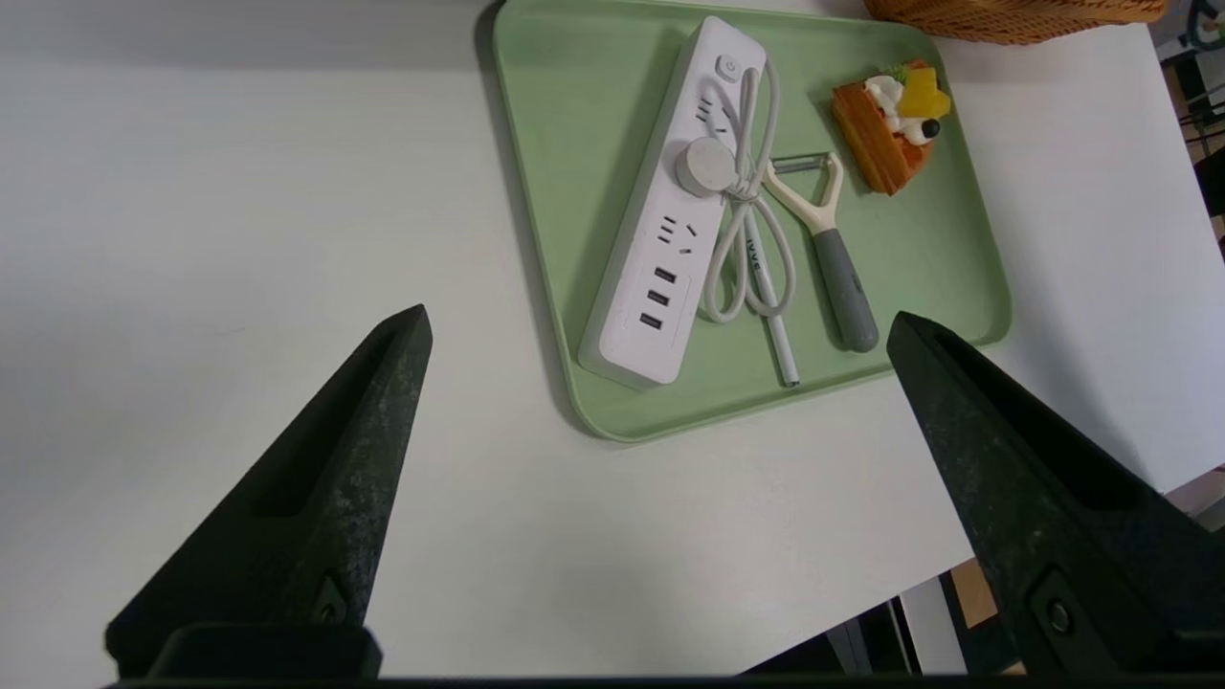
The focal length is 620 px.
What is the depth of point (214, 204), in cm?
28.3
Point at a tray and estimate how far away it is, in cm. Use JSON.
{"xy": [585, 54], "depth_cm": 37.6}
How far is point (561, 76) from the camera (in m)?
0.37
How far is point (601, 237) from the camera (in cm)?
35.8
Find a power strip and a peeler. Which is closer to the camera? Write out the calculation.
Power strip: at (639, 323), depth ≈ 32.3 cm
Peeler: at (844, 288), depth ≈ 40.4 cm
Comparison: 32.3 < 40.4
Closer: power strip
